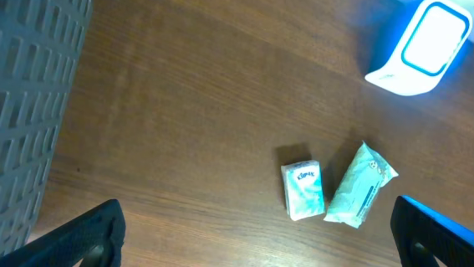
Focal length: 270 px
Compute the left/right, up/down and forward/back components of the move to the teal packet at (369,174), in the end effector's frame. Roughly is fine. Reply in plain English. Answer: You'd move 16 cm right, 18 cm down and 25 cm forward.
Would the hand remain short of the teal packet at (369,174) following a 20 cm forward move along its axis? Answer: yep
